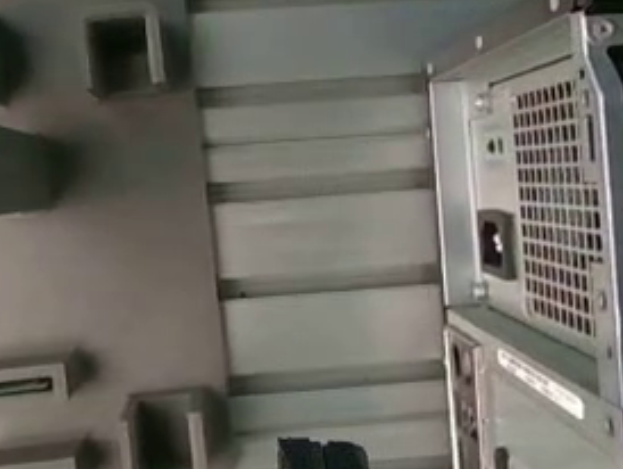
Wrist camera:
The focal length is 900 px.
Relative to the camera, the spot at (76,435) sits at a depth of 36.5 centimeters.
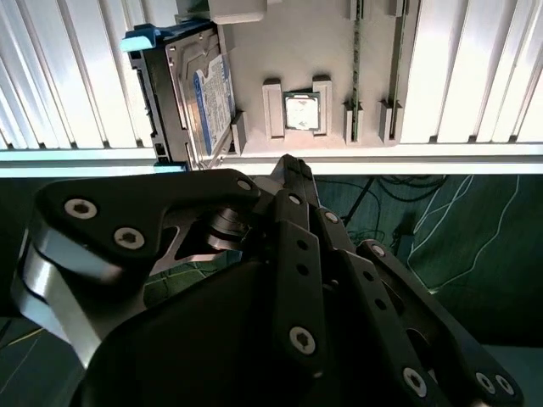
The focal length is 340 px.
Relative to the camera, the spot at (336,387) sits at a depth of 6.7 centimeters.
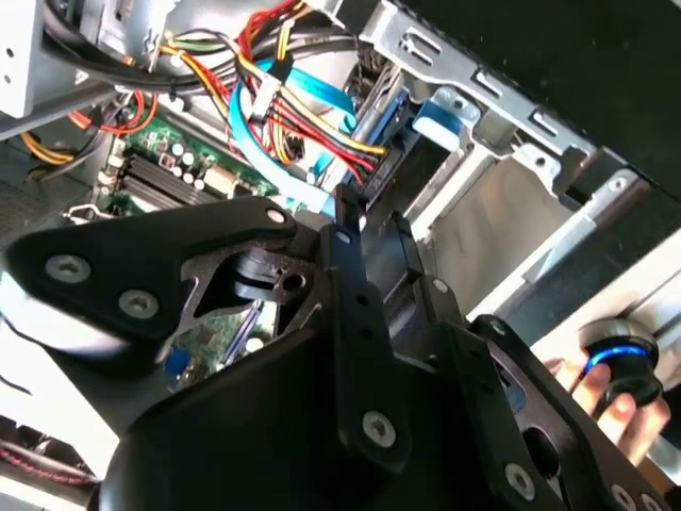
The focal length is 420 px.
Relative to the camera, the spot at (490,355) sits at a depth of 9.8 centimeters.
